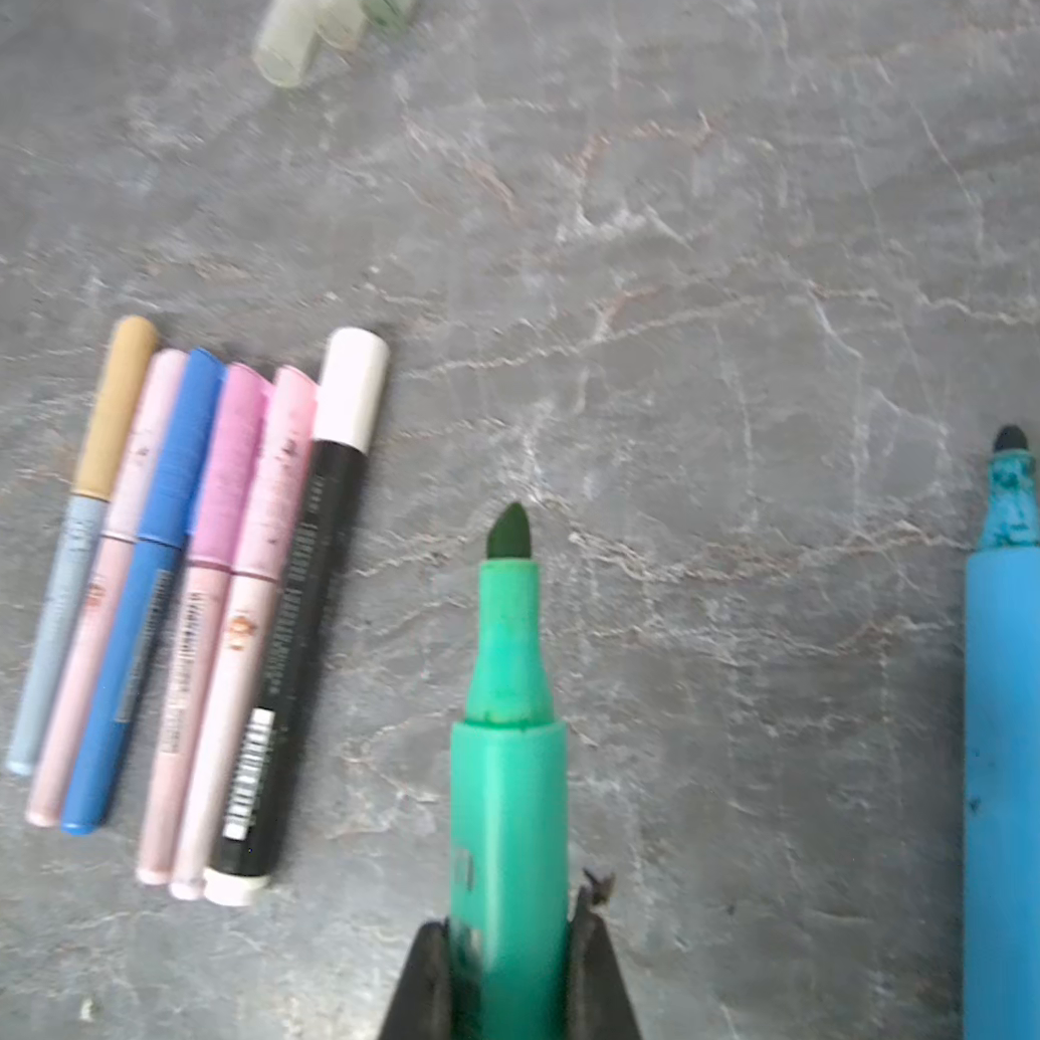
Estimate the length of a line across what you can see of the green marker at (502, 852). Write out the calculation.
Actual span ≈ 1.4 cm
Opposite edges: (451, 852), (566, 853)
Span in the image = sqrt((566 - 451)^2 + (853 - 852)^2) = 115 px
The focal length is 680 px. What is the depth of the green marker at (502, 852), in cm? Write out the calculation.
Distance = focal length * actual span / span in the image = 680 * 1.4 / 115 = 8.3 cm
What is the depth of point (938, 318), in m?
0.154
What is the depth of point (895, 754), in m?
0.140
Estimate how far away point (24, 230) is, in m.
0.270
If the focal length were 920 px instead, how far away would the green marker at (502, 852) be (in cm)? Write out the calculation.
Distance = focal length * actual span / span in the image = 920 * 1.4 / 115 = 11.2 cm
